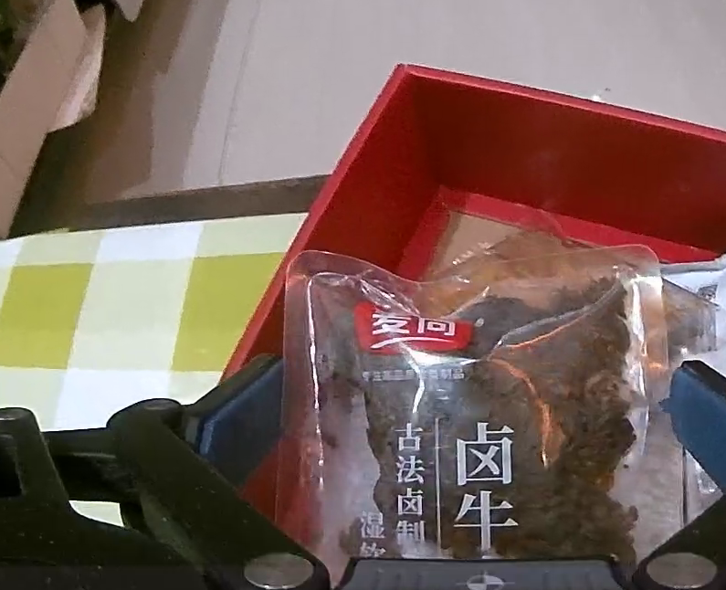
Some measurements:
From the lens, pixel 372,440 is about 14.5 centimeters away.
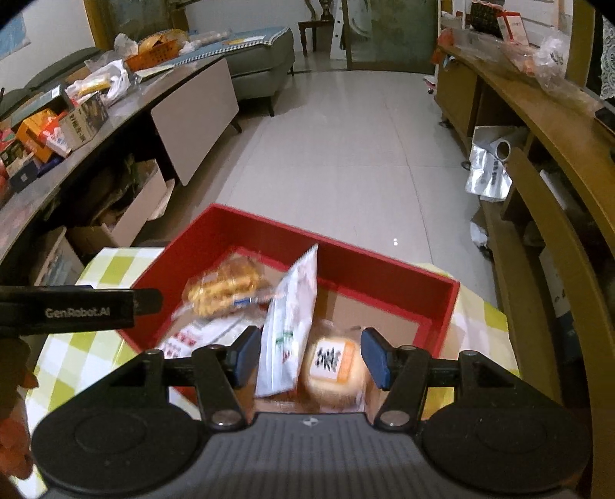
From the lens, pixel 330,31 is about 217.2 centimeters away.
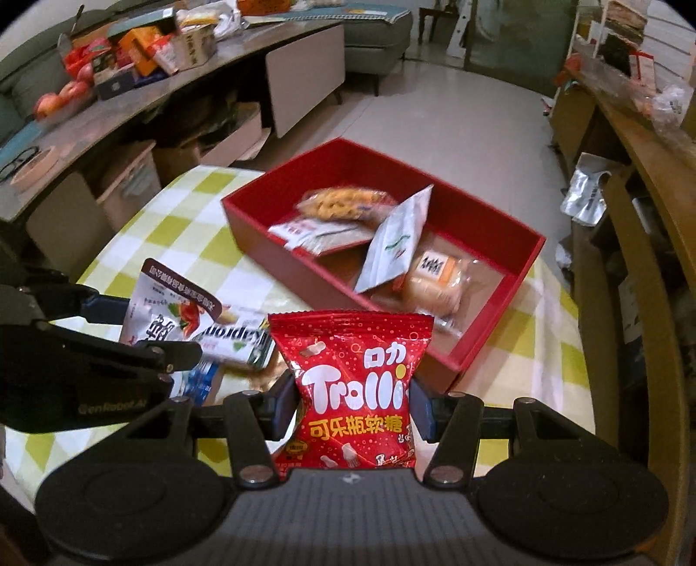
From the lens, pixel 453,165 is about 93.4 centimeters away.
